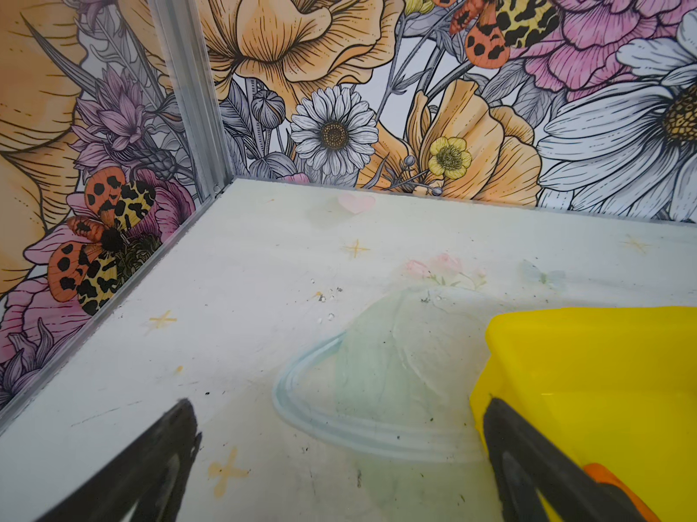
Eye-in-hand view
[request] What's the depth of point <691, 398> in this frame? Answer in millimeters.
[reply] Around 214mm.
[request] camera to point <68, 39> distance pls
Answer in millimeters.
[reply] Around 248mm.
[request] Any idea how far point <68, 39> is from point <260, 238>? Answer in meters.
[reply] Around 0.234m.
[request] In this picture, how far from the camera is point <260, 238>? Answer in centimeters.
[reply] Around 34.5cm.
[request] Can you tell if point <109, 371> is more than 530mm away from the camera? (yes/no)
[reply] No.
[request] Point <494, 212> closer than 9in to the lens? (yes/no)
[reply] No.
